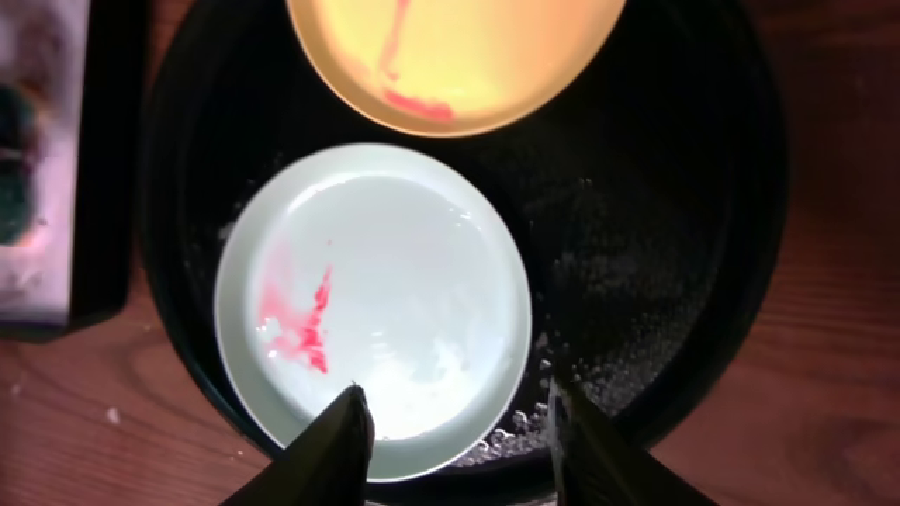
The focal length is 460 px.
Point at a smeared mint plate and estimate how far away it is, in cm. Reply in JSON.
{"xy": [374, 294], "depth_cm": 26.4}
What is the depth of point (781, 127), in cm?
21.4
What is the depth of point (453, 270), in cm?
25.1
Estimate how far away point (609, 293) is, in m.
0.237
